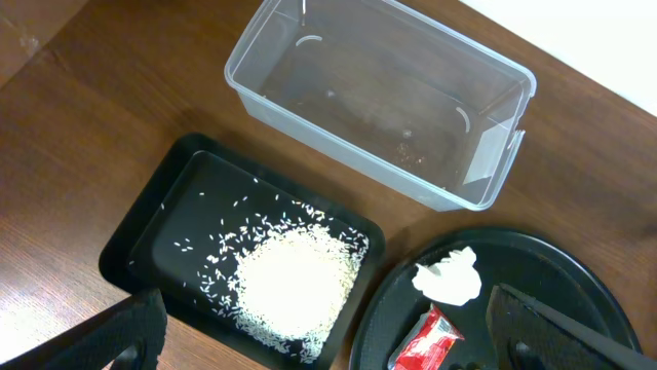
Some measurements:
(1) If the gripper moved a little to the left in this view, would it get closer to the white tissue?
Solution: no
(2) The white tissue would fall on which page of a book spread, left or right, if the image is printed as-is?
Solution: right
